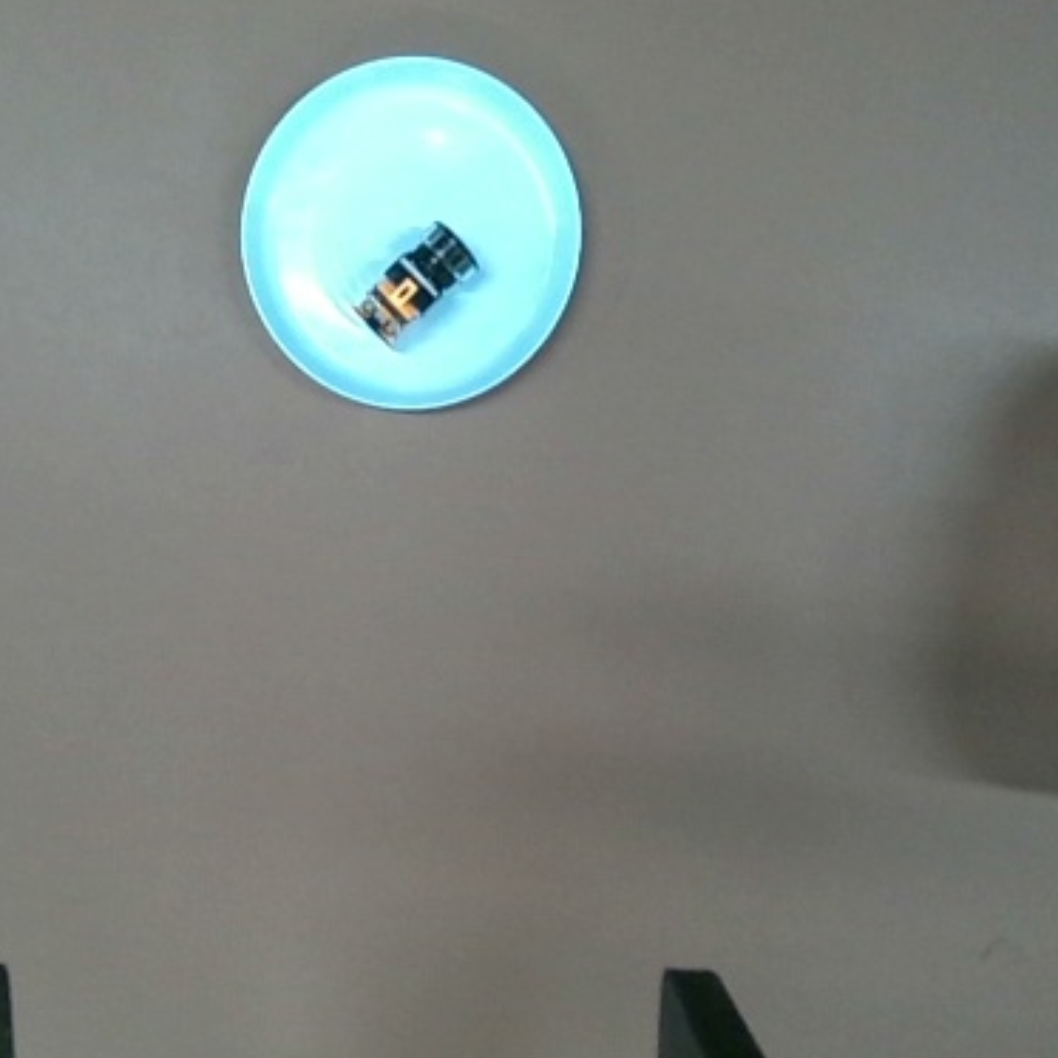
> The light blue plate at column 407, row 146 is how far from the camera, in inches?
~23.7in
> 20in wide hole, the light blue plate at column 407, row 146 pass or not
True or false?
true
